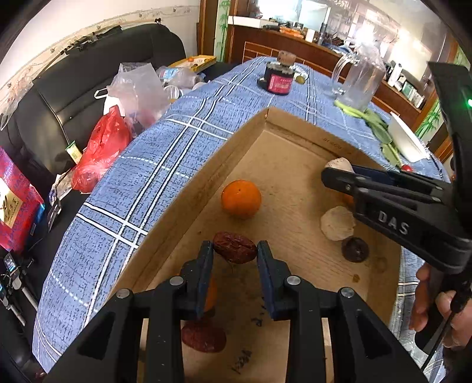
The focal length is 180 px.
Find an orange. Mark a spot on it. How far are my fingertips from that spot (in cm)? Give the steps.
Where the fingertips would meet: at (234, 245), depth ≈ 13.1 cm
Orange: at (241, 198), depth ≈ 14.5 cm
Forward = object depth − fingertip depth = 14.5 − 13.1 = 1.4 cm
Right of the fingertips ≈ 0.5 cm
Down from the fingertips ≈ -3.5 cm
Distance = √(forward² + right² + down²) = √(1.4² + 0.5² + (-3.5)²) = 3.8 cm
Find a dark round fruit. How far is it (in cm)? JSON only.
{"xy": [354, 249], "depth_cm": 13.8}
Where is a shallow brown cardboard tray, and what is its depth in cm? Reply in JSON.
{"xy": [277, 150], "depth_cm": 21.5}
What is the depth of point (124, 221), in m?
0.138
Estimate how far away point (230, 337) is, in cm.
10.7
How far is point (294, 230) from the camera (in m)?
0.160
